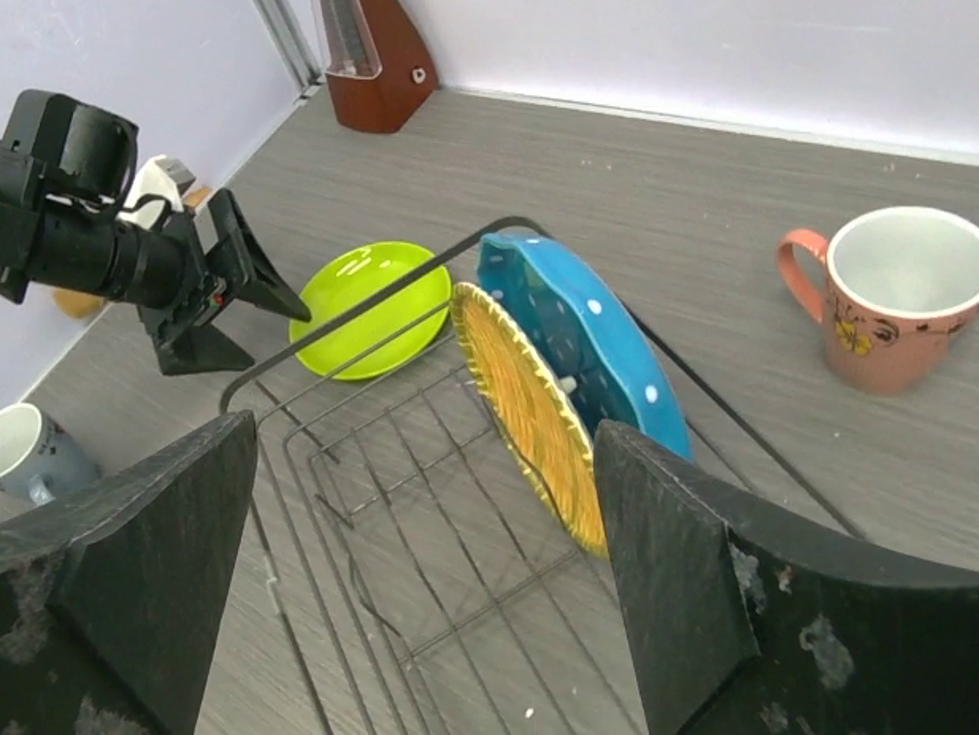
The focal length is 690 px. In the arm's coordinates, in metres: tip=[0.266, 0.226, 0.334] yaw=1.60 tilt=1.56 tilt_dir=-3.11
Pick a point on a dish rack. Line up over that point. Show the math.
Dish rack: pixel (451, 607)
Where the gripper would land: (597, 725)
Error right in the image ≈ -0.084 m
Error up in the image ≈ 0.073 m
Image right, in the arm's axes = (cos(yaw), sin(yaw)) = (cos(1.60), sin(1.60)) = (-0.029, 1.000)
Image up, in the arm's axes = (-sin(yaw), cos(yaw)) = (-1.000, -0.029)
Move = error right × image right + error up × image up = -0.084 × (-0.029, 1.000) + 0.073 × (-1.000, -0.029) = (-0.071, -0.086) m
Goal = tip + move = (0.266, 0.226) + (-0.071, -0.086) = (0.195, 0.140) m
Distance to move = √((-0.071)² + (-0.086)²) = 0.112 m
Lined up to begin with (within 0.02 m)? 0.112 ≥ 0.02, so no
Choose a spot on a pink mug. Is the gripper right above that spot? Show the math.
Pink mug: pixel (908, 259)
Where the gripper would land: (597, 725)
Error right in the image ≈ 0.230 m
Error up in the image ≈ 0.228 m
Image right, in the arm's axes = (cos(yaw), sin(yaw)) = (cos(1.60), sin(1.60)) = (-0.029, 1.000)
Image up, in the arm's axes = (-sin(yaw), cos(yaw)) = (-1.000, -0.029)
Move = error right × image right + error up × image up = 0.230 × (-0.029, 1.000) + 0.228 × (-1.000, -0.029) = (-0.235, 0.223) m
Goal = tip + move = (0.266, 0.226) + (-0.235, 0.223) = (0.031, 0.449) m
Distance to move = √((-0.235)² + 0.223²) = 0.324 m
Lined up (within 0.02 m)? 0.324 ≥ 0.02, so no
